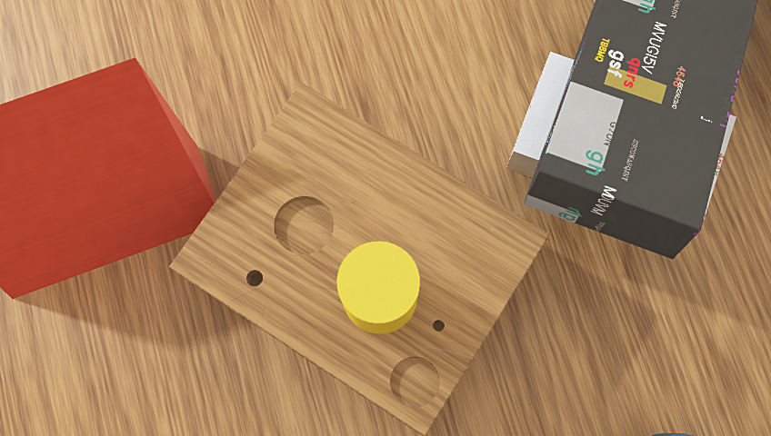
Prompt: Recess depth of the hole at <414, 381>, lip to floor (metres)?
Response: about 0.004 m

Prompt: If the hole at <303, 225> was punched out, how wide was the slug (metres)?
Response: about 0.026 m

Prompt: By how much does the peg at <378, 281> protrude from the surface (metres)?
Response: about 0.039 m

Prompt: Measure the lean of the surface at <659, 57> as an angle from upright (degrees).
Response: about 78°

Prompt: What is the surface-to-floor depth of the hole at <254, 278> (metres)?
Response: about 0.010 m

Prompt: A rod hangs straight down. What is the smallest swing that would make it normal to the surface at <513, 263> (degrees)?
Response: about 0°

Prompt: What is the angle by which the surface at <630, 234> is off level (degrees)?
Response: about 78°

